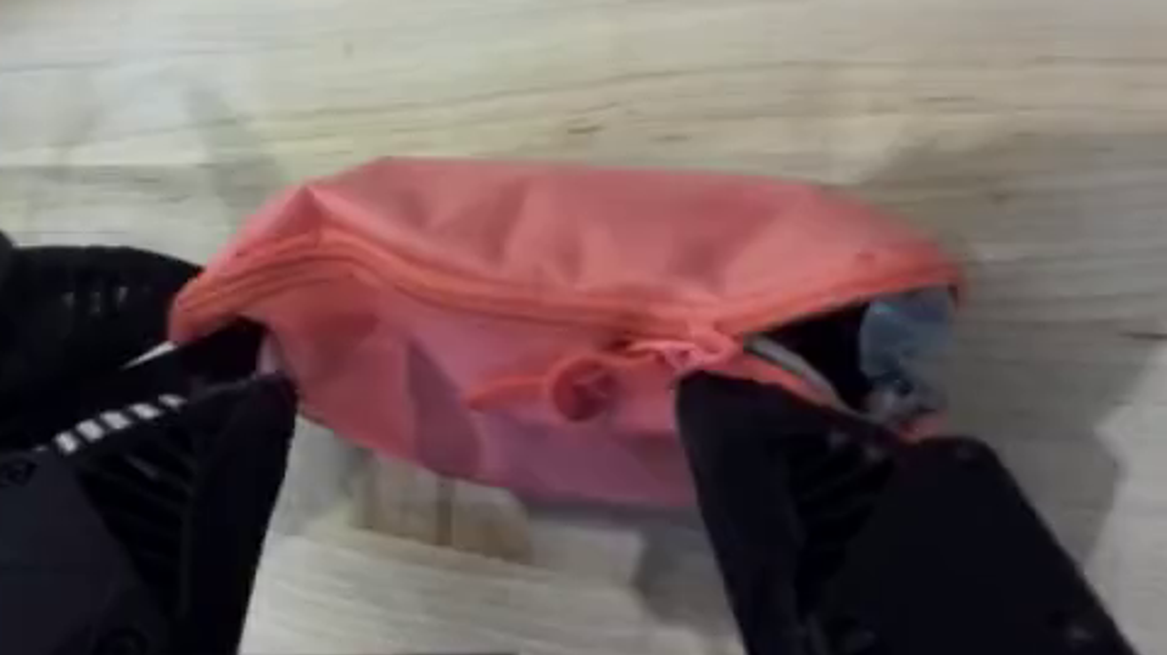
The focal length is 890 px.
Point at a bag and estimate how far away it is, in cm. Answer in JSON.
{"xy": [571, 329], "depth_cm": 21.3}
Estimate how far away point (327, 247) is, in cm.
23.7
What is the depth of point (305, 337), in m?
0.25
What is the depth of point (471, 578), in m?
0.31
